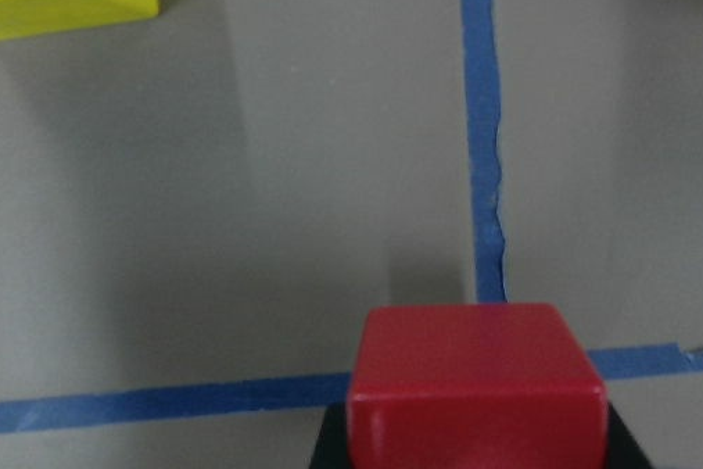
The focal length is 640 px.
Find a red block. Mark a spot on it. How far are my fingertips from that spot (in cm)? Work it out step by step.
Where the fingertips would meet: at (466, 435), depth: about 16.0 cm
Red block: at (479, 403), depth: about 12.1 cm
Forward = object depth - fingertip depth = 12.1 - 16.0 = -3.9 cm
Right of the fingertips: about -0.1 cm
Down from the fingertips: about -2.0 cm
Straight-line distance = sqrt(forward^2 + right^2 + down^2) = sqrt((-3.9)^2 + (-0.1)^2 + (-2.0)^2) = 4.4 cm
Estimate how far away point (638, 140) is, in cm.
18.2
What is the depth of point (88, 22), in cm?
16.4
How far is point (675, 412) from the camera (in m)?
0.195
